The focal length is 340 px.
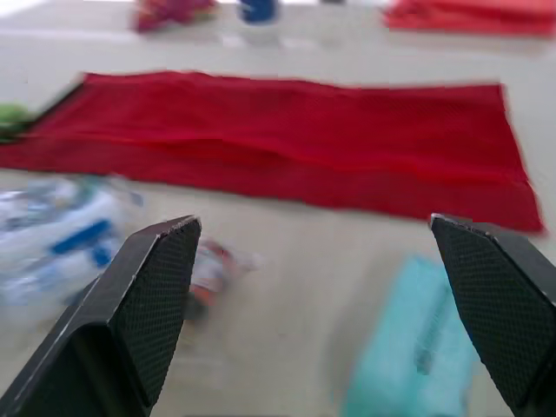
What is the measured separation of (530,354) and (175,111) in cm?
36.5

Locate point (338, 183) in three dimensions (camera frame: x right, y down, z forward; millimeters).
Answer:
(48, -19, 269)

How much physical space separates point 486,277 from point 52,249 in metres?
0.25

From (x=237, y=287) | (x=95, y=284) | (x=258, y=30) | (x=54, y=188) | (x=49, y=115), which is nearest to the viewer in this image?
(x=95, y=284)

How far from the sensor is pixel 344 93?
374mm

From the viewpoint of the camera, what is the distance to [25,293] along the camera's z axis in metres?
0.23

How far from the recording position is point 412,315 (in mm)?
164

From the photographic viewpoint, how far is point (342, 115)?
34.0cm

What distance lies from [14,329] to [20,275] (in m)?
0.04

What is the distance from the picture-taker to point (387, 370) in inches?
5.86

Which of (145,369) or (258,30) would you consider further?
(258,30)

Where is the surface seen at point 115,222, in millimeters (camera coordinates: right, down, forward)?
(-114, 11, 242)

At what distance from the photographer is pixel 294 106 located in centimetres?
35.7

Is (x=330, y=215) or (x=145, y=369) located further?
(x=330, y=215)

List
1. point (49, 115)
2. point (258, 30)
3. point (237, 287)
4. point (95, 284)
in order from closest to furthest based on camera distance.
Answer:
point (95, 284) → point (237, 287) → point (49, 115) → point (258, 30)

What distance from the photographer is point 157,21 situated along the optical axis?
0.57 metres

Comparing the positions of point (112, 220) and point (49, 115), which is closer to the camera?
point (112, 220)

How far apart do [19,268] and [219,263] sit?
0.14 m

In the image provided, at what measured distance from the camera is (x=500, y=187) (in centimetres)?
25.7

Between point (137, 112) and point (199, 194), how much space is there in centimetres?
15.6

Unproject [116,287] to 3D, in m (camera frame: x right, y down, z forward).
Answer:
(-0.029, 0.015, 0.062)

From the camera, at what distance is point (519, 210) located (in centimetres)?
24.1

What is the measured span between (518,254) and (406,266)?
0.12 m
